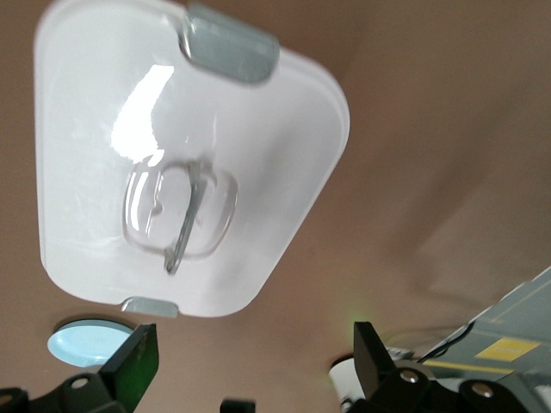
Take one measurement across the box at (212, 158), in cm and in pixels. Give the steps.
Actual span ~ 24.9 cm
Edges: (36, 158), (339, 158)
Span in pixels = 339 - 36 = 303 px
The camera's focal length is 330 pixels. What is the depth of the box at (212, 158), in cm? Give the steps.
Distance = focal length * actual span / span in pixels = 330 * 24.9 / 303 = 27.1 cm
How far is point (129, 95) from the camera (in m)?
0.238
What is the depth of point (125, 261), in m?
0.349
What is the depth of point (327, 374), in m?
0.959
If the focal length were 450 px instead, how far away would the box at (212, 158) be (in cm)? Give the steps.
Distance = focal length * actual span / span in pixels = 450 * 24.9 / 303 = 37.0 cm
